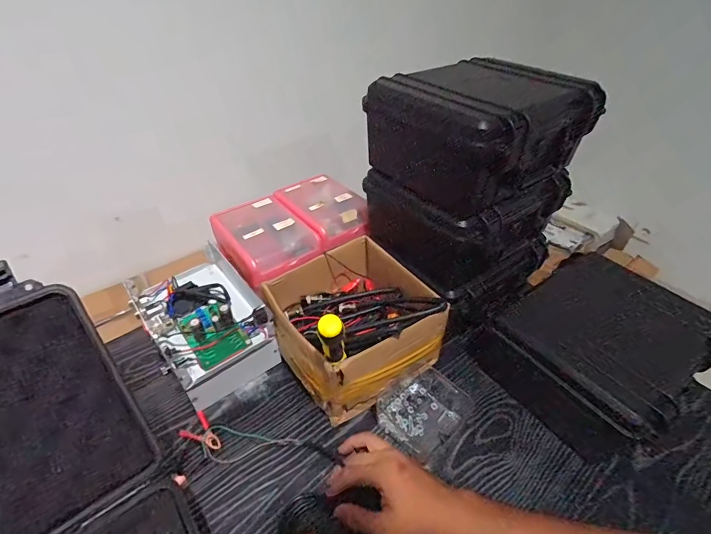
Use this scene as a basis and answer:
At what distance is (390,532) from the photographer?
0.402 m

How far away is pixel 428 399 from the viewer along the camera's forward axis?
56.1 centimetres

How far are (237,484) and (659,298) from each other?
2.152 feet

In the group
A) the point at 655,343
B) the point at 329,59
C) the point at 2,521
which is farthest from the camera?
the point at 329,59

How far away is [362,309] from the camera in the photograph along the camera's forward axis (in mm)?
592

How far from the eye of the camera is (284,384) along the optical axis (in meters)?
0.578

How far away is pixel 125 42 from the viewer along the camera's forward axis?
0.735 meters

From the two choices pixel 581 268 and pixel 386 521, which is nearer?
pixel 386 521

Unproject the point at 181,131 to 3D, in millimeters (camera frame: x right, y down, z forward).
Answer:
(-378, -294, 810)

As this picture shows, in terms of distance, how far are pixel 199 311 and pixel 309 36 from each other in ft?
1.749

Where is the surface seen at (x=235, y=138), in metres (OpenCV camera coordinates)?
(-0.267, -0.286, 0.835)

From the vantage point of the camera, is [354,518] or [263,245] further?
[263,245]

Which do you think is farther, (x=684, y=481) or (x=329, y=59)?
(x=329, y=59)

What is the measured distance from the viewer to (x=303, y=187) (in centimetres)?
74.9

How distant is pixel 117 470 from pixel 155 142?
26.70 inches

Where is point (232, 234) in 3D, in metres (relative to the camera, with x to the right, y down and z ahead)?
(-0.202, -0.054, 0.615)

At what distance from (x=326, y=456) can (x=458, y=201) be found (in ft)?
1.256

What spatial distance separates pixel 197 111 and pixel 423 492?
810mm

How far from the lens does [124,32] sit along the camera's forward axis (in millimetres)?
731

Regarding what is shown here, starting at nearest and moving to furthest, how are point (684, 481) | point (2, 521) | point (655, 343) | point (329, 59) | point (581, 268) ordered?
point (2, 521) → point (684, 481) → point (655, 343) → point (581, 268) → point (329, 59)

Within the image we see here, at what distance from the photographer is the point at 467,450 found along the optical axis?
51.3 cm

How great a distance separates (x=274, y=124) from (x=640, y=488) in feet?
2.855

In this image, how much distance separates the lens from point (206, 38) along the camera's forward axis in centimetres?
73.6
